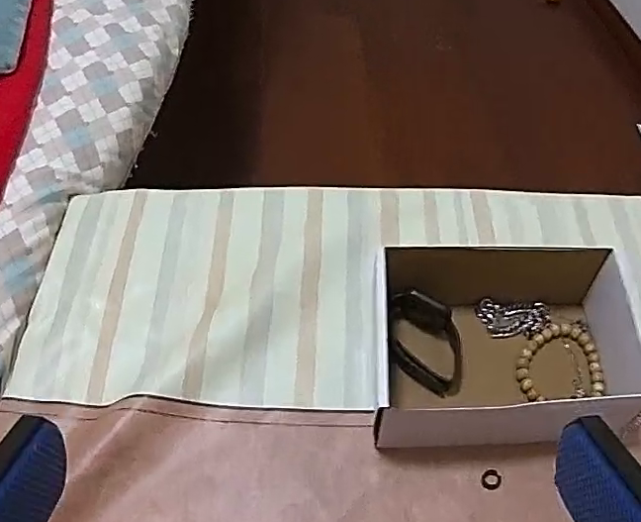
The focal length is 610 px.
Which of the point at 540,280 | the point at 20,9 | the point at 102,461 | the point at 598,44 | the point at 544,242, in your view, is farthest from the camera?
the point at 598,44

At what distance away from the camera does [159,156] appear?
3.991 feet

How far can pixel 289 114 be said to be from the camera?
129.4cm

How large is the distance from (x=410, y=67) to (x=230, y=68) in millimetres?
433

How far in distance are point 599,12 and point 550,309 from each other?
4.873 feet

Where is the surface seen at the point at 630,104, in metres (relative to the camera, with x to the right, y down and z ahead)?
(0.773, -0.383, 1.333)

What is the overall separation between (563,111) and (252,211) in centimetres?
104.4

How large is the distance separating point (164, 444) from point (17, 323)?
167 mm

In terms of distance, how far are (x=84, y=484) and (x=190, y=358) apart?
0.120m

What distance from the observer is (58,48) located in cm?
65.1

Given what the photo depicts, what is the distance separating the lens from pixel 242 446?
39.9 cm

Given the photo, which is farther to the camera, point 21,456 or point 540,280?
point 540,280

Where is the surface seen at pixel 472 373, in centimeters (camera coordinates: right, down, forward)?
(11.1, 8.2, 42.9)

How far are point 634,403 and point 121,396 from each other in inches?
13.95

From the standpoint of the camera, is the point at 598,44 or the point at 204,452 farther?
the point at 598,44

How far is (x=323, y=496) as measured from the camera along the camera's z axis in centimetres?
37.8

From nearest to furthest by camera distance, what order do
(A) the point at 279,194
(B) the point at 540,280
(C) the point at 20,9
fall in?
(B) the point at 540,280 < (A) the point at 279,194 < (C) the point at 20,9

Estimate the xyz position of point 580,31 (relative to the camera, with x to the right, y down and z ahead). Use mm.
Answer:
(746, -650, 1535)

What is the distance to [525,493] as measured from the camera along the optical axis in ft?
1.225

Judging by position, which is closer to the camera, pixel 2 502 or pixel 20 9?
pixel 2 502

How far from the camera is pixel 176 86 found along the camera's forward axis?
53.83 inches

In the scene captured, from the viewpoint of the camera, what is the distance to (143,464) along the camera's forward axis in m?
0.386

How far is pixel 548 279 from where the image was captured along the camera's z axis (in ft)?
1.434
